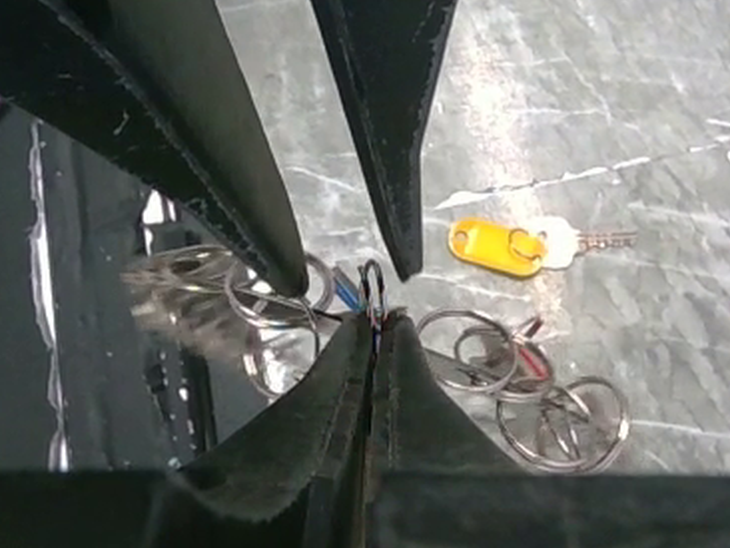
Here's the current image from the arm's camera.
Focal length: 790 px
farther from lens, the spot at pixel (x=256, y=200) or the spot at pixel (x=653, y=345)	The spot at pixel (x=653, y=345).
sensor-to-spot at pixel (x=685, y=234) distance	38.1 cm.
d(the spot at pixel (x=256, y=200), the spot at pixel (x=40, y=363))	30.9 cm.
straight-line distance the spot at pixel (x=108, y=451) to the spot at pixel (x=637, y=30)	34.7 cm.
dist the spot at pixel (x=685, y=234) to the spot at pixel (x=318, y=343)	19.0 cm.
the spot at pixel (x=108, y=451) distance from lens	38.6 cm.
